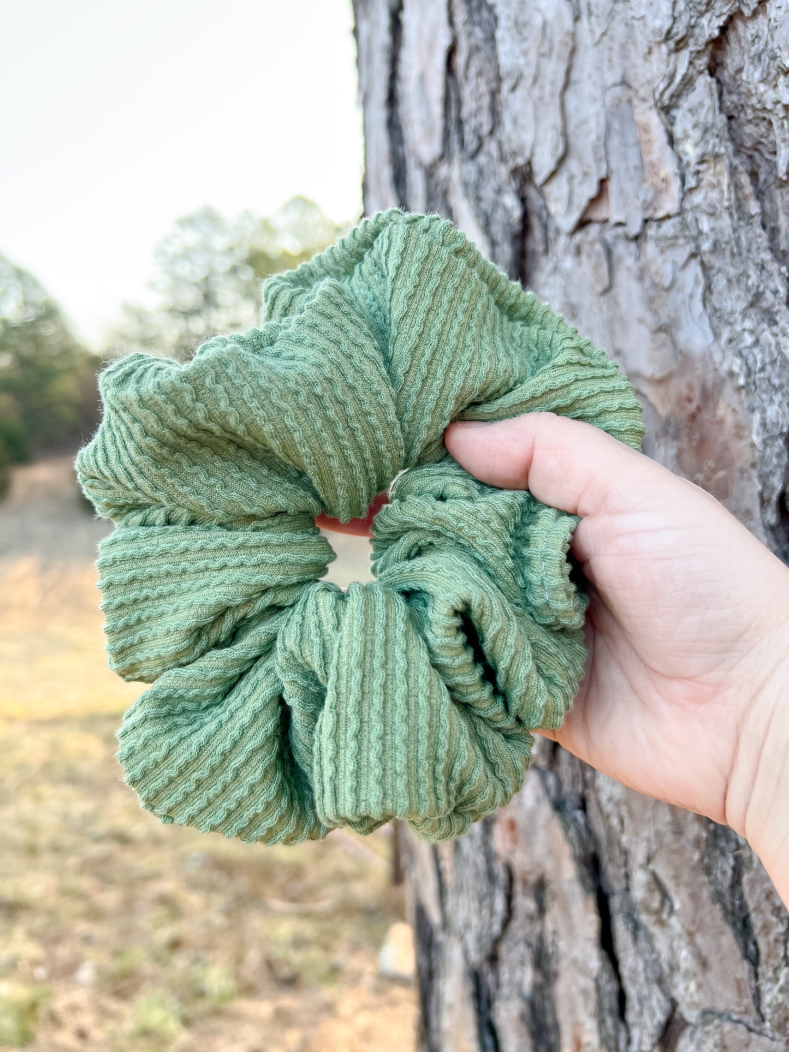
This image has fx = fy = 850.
Operator: Does the oversized scrunchie near [257, 552] measure less than 8 cm from side to side? True or false?
Robot: False.
